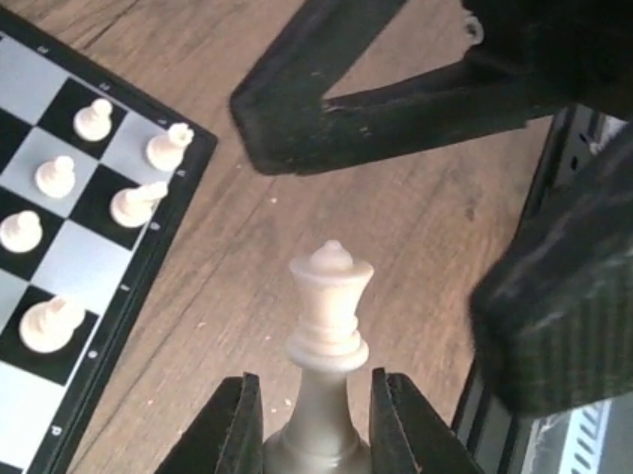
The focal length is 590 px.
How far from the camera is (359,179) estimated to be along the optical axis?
14.79 inches

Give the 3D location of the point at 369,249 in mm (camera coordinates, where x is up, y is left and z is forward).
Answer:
(-7, -33, 366)

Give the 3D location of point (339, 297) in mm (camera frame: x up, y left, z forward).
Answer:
(-9, -3, 86)

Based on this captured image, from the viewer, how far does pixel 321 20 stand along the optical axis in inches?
3.39

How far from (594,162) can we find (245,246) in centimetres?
27.7

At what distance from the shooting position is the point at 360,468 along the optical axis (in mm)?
90

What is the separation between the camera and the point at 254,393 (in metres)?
0.09

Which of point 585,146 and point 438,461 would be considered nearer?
point 438,461

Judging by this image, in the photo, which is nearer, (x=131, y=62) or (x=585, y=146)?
(x=131, y=62)

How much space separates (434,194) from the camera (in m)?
0.41

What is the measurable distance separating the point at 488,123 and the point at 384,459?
2.79 inches

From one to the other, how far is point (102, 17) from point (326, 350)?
0.28 metres

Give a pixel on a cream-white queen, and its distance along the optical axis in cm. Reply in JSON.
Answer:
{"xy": [326, 318], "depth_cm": 8.6}

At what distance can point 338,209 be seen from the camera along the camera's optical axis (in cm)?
36.0

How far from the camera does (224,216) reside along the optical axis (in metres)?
0.32

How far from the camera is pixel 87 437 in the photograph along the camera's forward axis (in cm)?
25.5

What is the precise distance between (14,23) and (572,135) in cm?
44.0

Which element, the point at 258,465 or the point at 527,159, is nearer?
the point at 258,465
